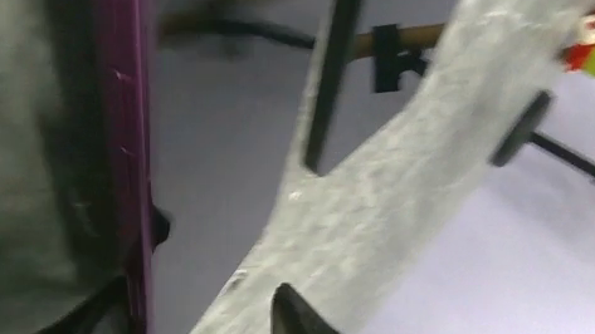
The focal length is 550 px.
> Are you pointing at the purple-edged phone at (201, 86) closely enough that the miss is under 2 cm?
No.
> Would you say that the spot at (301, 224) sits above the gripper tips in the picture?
Yes.
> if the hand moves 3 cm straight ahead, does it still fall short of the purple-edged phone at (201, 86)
No.
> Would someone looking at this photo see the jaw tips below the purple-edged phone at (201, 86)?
Yes.
